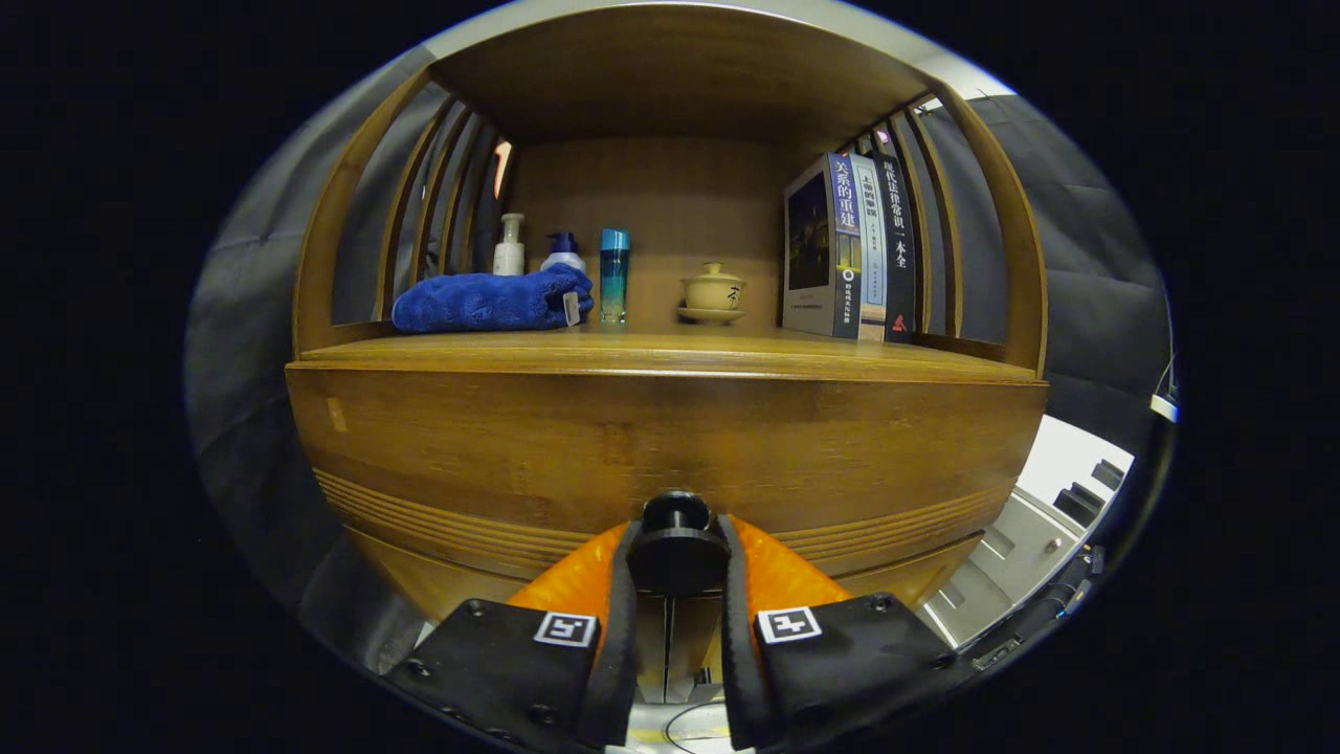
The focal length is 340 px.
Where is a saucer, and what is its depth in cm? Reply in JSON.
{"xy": [709, 315], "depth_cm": 41.1}
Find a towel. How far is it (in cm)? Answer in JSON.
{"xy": [453, 302], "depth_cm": 24.1}
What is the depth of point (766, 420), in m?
0.144
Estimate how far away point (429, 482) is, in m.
0.144
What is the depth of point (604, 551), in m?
0.117
